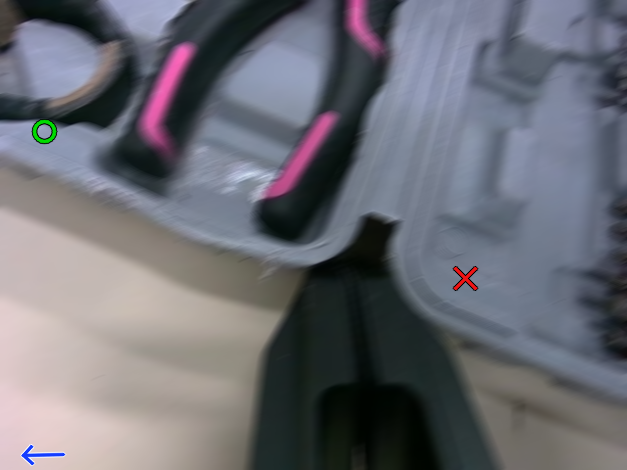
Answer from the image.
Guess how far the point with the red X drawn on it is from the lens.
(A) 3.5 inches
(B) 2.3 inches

(A)

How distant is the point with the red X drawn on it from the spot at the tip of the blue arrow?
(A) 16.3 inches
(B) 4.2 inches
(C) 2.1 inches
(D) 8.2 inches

(B)

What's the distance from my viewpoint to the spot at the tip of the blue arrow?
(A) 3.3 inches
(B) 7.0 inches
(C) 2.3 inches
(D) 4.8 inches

(A)

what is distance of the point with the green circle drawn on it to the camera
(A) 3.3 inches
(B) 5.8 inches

(A)

